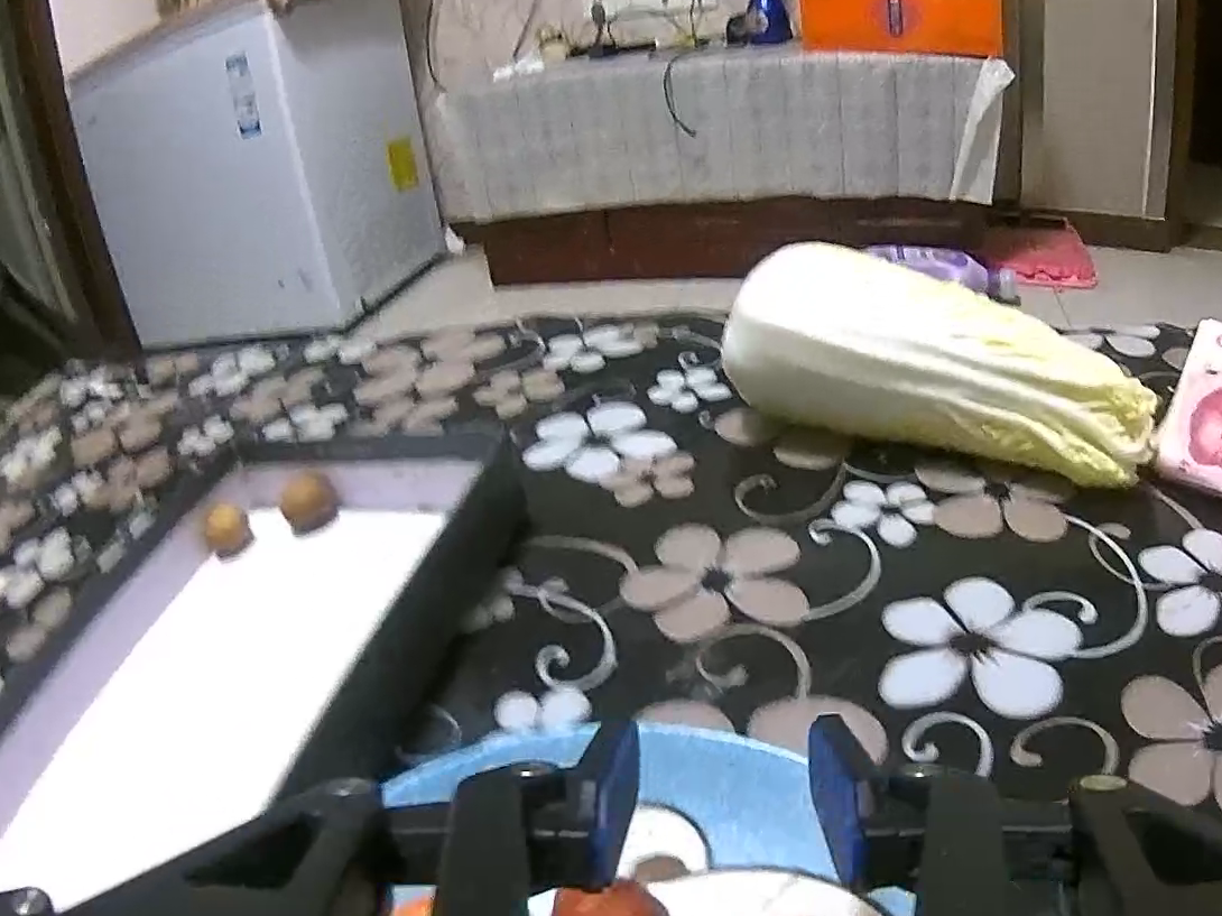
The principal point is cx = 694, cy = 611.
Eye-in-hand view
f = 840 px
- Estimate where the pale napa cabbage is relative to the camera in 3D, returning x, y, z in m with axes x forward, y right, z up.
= (0.356, 0.052, 0.083)
